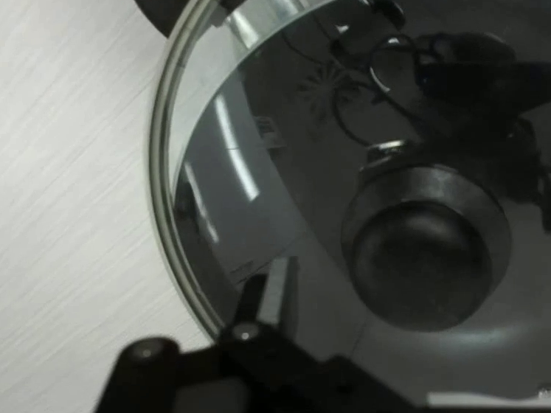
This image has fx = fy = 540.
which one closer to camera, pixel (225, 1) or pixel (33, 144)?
Pixel (225, 1).

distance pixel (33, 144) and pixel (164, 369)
About 35.5 cm.

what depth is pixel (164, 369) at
About 10.5 cm.

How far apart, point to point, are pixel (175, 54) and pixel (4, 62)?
About 22.7 cm.

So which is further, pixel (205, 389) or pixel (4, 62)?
Pixel (4, 62).

